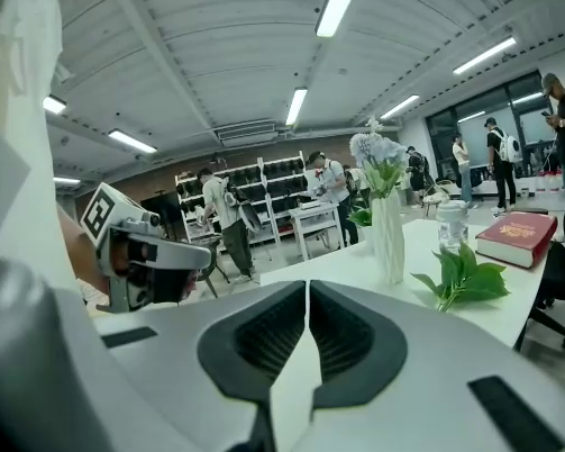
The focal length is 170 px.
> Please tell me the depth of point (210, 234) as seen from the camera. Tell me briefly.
From where the picture was taken, point (210, 234) is about 12.8 feet away.
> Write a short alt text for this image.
A gripper's view of a white table with flowers and a red book in a busy room.
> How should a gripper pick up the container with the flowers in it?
Gently around its body, keeping it upright.
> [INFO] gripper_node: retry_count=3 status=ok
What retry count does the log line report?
3 retries
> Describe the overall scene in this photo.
A wide-angle view shows a bright indoor room with a white table in front, holding flowers, a book and some green leaves. Several people stand around in the background near shelves and large dark windows. Dark gripper jaws are visible at the bottom, and another handheld device is on the left.
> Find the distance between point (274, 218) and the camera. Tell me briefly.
The camera sees point (274, 218) at a depth of 13.2 feet.
